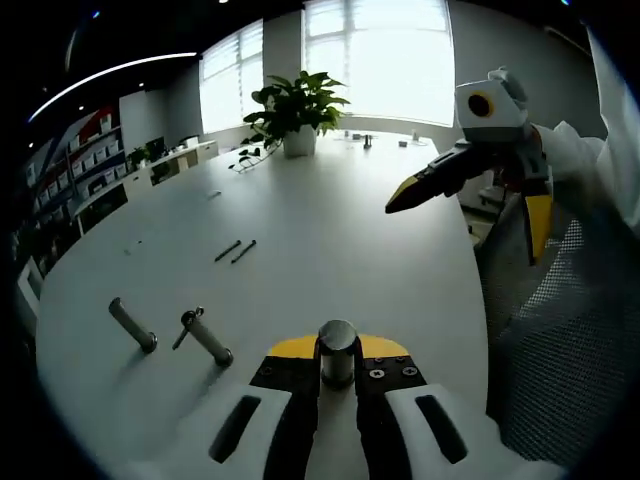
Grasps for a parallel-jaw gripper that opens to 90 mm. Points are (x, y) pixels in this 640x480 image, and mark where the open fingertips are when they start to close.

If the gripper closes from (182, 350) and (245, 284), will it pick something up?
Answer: No

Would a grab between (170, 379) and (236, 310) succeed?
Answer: Yes

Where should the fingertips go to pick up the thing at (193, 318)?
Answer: [[182, 348], [230, 335]]

